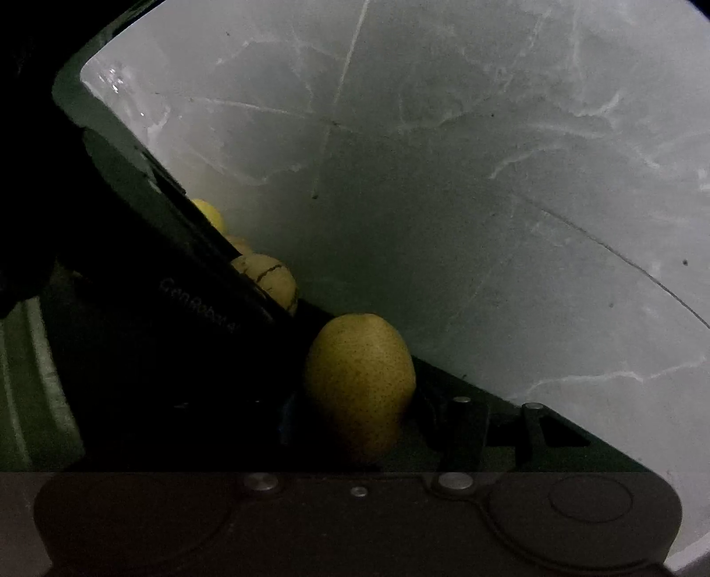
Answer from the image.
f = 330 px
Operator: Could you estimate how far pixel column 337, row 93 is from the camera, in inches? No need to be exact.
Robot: approximately 7 inches
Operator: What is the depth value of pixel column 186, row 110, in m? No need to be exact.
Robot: approximately 0.22 meters
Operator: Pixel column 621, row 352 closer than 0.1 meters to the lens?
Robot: no
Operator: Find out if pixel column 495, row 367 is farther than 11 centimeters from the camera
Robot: yes
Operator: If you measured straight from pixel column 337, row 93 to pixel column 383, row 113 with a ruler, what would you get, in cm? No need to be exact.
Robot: approximately 3 centimeters
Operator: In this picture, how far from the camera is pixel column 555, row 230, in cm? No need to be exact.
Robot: approximately 16 centimeters
